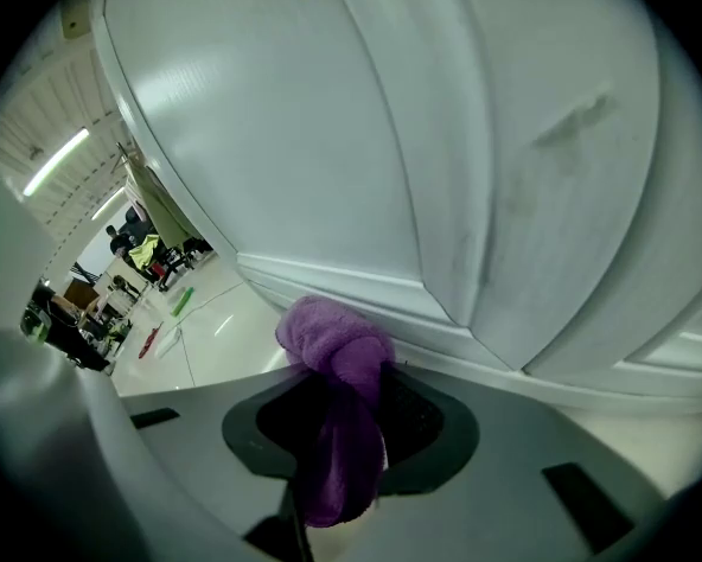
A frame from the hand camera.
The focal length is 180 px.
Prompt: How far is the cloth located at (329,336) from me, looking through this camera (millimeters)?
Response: About 99 mm.

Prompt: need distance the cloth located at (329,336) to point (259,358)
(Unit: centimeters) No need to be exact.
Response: About 42 cm.

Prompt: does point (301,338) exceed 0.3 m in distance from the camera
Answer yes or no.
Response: No.

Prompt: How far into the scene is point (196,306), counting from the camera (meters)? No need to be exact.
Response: About 0.82 m.

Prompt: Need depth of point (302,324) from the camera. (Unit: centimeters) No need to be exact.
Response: About 11 cm.

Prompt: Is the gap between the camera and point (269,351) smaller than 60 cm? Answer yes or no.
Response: Yes.

